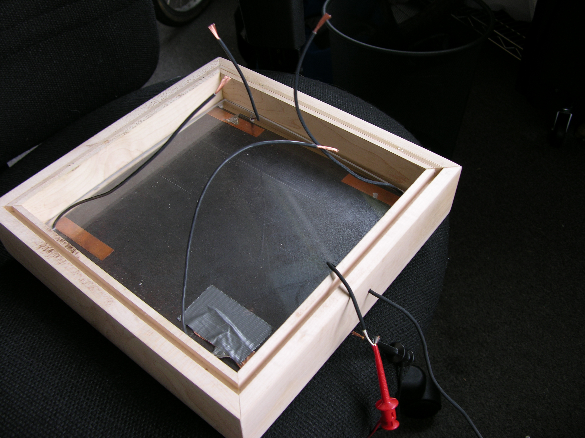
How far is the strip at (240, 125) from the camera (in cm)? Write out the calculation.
Opposite edges: (211, 110), (260, 133)
Actual span ≈ 5.6 cm
Span in pixels = √((260 - 211)² + (133 - 110)²) = 54 px
Focal length ≈ 590 px
Distance from the camera = focal length × actual span / span in pixels = 590 × 5.6 / 54 = 61.2 cm
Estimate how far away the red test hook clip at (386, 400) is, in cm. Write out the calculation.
Opposite edges: (376, 345), (381, 427)
Actual span ≈ 5.5 cm
Span in pixels = √((381 - 376)² + (427 - 345)²) = 82 px
Distance from the camera = focal length × actual span / span in pixels = 590 × 5.5 / 82 = 39.6 cm
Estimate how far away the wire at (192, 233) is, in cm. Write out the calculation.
Opposite edges: (334, 149), (184, 333)
Actual span ≈ 18.6 cm
Span in pixels = √((334 - 184)² + (333 - 149)²) = 237 px
Distance from the camera = focal length × actual span / span in pixels = 590 × 18.6 / 237 = 46.3 cm
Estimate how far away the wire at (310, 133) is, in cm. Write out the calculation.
Opposite edges: (313, 32), (401, 194)
Actual span ≈ 15.4 cm
Span in pixels = √((401 - 313)² + (194 - 32)²) = 184 px
Distance from the camera = focal length × actual span / span in pixels = 590 × 15.4 / 184 = 49.4 cm
